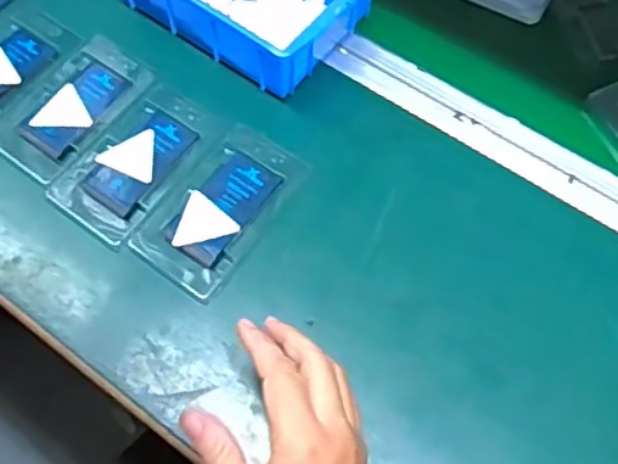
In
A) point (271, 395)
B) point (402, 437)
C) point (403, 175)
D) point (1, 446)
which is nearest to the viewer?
point (271, 395)

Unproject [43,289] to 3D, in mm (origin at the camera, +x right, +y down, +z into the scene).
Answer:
(-184, 39, 503)

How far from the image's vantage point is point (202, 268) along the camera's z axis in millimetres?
507

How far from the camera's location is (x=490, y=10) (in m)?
0.619

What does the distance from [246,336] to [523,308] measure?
194 millimetres

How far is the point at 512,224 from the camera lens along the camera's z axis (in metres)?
0.522

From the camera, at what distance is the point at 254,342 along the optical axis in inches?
16.39

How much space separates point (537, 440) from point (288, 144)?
0.264 m

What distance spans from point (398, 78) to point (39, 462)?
3.612 ft

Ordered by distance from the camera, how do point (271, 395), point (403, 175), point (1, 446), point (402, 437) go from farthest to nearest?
point (1, 446), point (403, 175), point (402, 437), point (271, 395)

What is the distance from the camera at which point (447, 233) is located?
0.519m

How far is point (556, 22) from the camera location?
60.8 centimetres

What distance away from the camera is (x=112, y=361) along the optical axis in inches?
18.91

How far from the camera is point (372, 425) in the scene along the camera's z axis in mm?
468

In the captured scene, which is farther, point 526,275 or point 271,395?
point 526,275

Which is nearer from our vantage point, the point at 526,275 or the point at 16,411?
the point at 526,275

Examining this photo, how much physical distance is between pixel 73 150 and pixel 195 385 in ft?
0.678

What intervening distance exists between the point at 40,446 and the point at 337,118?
107.0 centimetres

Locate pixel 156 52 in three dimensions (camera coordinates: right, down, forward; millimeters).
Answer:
(-126, -147, 588)

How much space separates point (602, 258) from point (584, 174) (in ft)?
0.255

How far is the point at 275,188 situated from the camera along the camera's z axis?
20.91 inches

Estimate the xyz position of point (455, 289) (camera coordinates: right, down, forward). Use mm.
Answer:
(99, 38, 501)

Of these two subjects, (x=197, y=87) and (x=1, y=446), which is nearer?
(x=197, y=87)
